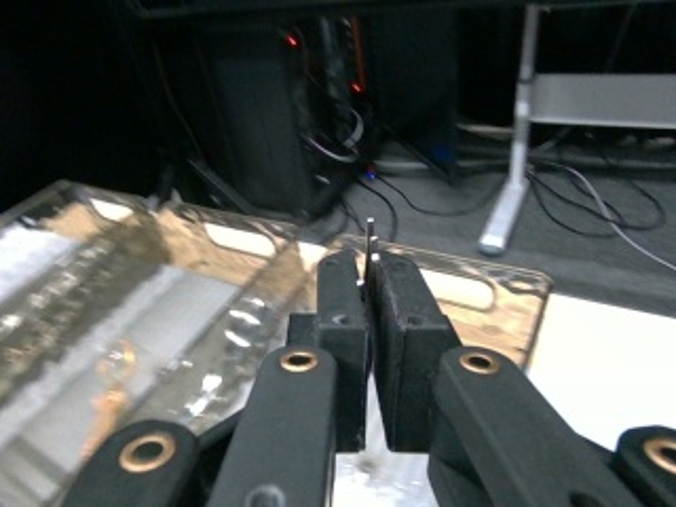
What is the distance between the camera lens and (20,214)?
49.1cm

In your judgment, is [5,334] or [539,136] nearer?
[5,334]

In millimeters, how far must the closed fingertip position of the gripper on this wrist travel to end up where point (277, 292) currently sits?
260

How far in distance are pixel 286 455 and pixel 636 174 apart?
6.128 ft

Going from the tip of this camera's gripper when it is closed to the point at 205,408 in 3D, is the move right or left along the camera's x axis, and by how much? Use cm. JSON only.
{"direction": "left", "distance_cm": 9.6}

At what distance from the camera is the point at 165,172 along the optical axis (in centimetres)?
153.3

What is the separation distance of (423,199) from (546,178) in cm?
43.4

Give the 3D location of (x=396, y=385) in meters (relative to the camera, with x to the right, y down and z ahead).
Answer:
(0.010, 0.022, 0.078)

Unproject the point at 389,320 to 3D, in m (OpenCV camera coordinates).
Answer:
(0.009, 0.012, 0.082)

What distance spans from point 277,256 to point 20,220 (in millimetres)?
338

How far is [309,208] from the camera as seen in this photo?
1.602m

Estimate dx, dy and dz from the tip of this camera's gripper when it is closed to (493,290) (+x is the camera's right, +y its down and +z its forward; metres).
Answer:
(0.102, 0.019, 0.206)

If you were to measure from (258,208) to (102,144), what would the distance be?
56.0 centimetres

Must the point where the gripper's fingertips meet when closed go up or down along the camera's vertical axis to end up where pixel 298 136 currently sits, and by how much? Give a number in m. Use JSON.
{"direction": "up", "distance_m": 0.379}

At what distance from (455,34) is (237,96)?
65.3 cm

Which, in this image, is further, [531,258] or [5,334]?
[531,258]

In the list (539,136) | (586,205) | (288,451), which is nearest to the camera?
(288,451)

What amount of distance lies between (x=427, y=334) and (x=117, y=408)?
350 mm

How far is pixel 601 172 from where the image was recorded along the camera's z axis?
1.637m

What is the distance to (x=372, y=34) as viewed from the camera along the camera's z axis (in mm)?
1682

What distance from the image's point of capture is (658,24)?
57.80 inches

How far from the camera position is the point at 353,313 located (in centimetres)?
7.9

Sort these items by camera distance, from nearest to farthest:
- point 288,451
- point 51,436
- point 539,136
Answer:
point 288,451
point 51,436
point 539,136

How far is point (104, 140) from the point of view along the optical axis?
1300 mm

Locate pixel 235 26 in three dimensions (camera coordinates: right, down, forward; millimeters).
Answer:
(-286, -632, 1261)

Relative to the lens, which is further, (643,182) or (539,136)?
(539,136)

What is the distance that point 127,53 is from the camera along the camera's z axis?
1278 millimetres
